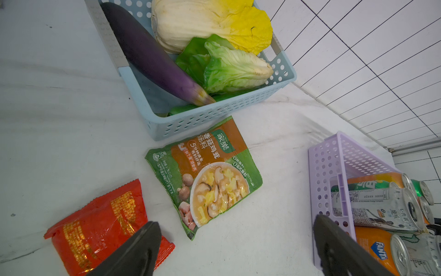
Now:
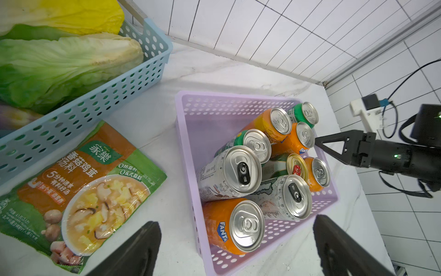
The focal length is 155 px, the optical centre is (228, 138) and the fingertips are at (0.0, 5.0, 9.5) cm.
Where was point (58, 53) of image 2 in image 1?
[236, 59]
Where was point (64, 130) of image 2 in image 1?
[214, 114]
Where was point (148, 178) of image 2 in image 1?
[250, 177]
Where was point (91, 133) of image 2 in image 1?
[219, 123]
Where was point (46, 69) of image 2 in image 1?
[230, 67]
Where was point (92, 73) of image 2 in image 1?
[244, 79]
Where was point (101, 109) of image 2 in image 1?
[234, 107]
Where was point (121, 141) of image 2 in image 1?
[238, 137]
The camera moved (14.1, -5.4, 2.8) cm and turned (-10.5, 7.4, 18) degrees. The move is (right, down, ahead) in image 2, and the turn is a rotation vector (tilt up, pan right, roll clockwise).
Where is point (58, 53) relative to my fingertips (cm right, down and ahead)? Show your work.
Same point in image 1: (236, 59)
Lens distortion: small
Corrected for the turn = (236, 59) rotated by (10.5, -7.4, -18) degrees = (183, 23)
Disparity in x = 183 - 58 = 125 px
Pixels from centre = 183 - 228 = -45 px
Depth = (focal length × move right - pixels from centre × move ahead) / disparity = (155 × 14.1 - (-45) × 2.8) / 125 = (2185.5 - (-126)) / 125 = 2311.5 / 125 = 18.5 cm
Right of the camera ≈ -20.4 cm
Down from the camera ≈ -9.4 cm
Offset = (right, down, depth) - fingertips = (-20.4, -9.4, 18.5) - (0.0, 5.0, 9.5) = (-20.4, -14.4, 9.0) cm
If I closed now, would that point be between the fingertips? no
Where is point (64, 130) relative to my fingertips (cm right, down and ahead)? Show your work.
Same point in image 1: (214, 114)
Lens distortion: small
Corrected for the turn = (214, 114) rotated by (10.5, -7.4, -18) degrees = (181, 92)
Disparity in x = 181 - 64 = 117 px
Pixels from centre = 181 - 228 = -47 px
Depth = (focal length × move right - pixels from centre × move ahead) / disparity = (155 × 14.1 - (-47) × 2.8) / 117 = (2185.5 - (-131.6)) / 117 = 2317.1 / 117 = 19.8 cm
Right of the camera = (x - centre x) × depth / focal length = (64 - 228) × 19.8 / 155 = -20.9 cm
Down from the camera = (y - centre y) × depth / focal length = (130 - 138) × 19.8 / 155 = -1.0 cm
Offset = (right, down, depth) - fingertips = (-20.9, -1.0, 19.8) - (0.0, 5.0, 9.5) = (-20.9, -6.0, 10.3) cm
If I closed now, would that point be between the fingertips? no
